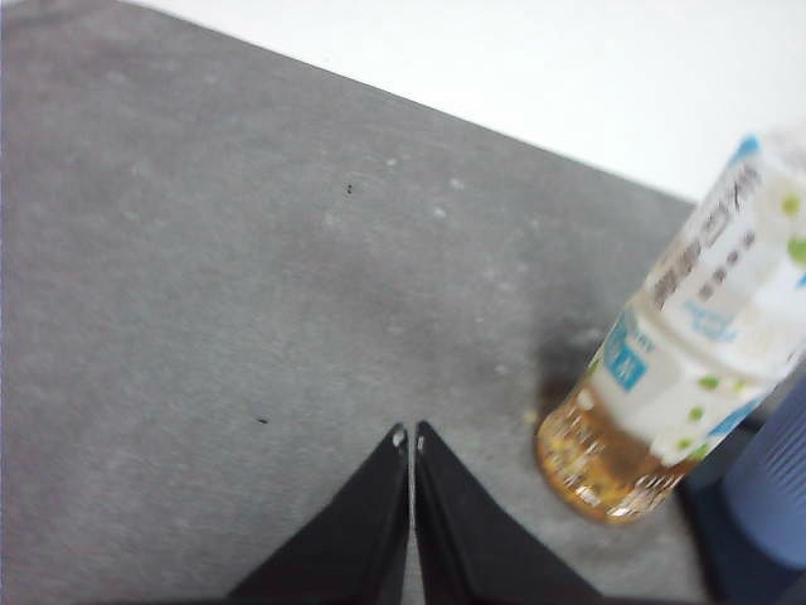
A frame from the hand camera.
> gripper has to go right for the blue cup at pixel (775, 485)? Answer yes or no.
Yes
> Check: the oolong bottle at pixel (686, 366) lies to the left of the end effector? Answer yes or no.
No
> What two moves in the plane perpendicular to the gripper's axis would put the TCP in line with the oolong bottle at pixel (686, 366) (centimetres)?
10.3 to the right / 2.7 down
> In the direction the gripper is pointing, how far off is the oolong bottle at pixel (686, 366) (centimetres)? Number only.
9.0
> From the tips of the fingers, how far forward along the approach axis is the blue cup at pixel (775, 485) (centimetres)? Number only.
12.4
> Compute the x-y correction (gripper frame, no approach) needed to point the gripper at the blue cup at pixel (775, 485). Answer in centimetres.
17.4 to the right / 10.9 down
